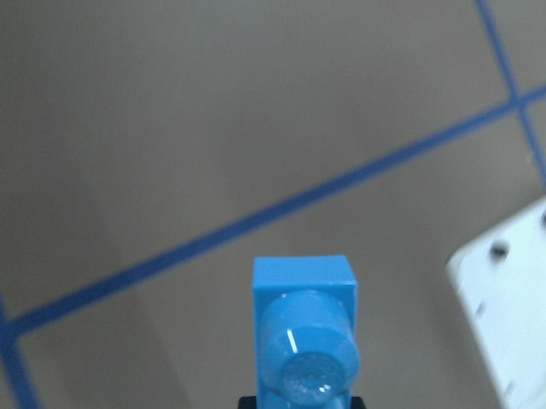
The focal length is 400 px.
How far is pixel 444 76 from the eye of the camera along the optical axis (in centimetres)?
35.0

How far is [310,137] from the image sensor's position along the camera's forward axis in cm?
30.5

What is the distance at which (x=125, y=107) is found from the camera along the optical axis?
27.2cm

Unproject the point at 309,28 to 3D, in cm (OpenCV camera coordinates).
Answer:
(2.9, -14.3, 31.7)

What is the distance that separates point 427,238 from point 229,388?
192 mm

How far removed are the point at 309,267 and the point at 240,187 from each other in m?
0.154

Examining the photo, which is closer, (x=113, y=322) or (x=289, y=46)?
(x=113, y=322)

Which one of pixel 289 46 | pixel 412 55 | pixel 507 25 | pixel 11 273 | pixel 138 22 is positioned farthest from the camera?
pixel 507 25

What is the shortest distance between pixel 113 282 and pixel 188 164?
0.093 m

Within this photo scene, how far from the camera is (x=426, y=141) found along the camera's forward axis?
337 millimetres

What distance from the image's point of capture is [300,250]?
29.3cm

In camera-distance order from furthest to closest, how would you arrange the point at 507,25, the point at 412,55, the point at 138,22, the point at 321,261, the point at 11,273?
the point at 507,25, the point at 412,55, the point at 138,22, the point at 11,273, the point at 321,261

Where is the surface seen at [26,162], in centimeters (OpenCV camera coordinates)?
(-15.6, -2.8, 25.0)

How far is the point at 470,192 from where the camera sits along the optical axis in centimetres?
34.3

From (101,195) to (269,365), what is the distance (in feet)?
0.631

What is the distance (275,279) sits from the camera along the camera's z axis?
132 millimetres

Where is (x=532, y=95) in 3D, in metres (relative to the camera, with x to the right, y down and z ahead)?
(0.247, -0.106, 0.376)

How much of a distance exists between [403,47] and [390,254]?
0.178 metres

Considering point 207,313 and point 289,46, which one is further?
point 289,46

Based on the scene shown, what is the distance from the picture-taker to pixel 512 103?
368 millimetres

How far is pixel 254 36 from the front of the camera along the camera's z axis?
0.303 m

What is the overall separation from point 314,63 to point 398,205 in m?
0.132
